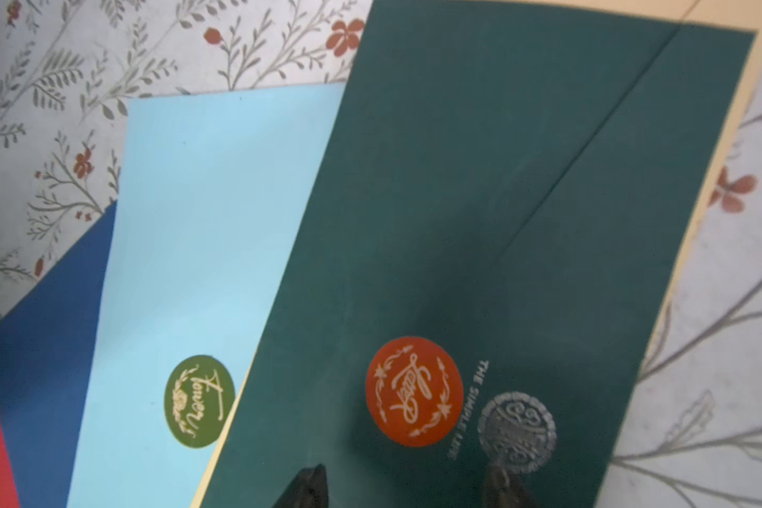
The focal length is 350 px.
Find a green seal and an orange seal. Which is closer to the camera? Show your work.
Green seal: pixel (199, 400), depth ≈ 13.4 cm
Orange seal: pixel (413, 391), depth ≈ 11.0 cm
Comparison: 11.0 < 13.4
Closer: orange seal
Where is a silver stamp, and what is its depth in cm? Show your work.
Location: (516, 432)
Edges: (488, 455), (547, 409)
Apparent span = √((547 − 488)² + (455 − 409)²) = 75 px
Actual span ≈ 2.1 cm
Distance from the camera = focal length × actual span ÷ apparent span = 350 × 2.1 ÷ 75 = 9.8 cm
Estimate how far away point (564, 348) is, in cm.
9.9
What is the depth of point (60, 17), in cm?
18.3
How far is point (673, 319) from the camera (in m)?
0.094
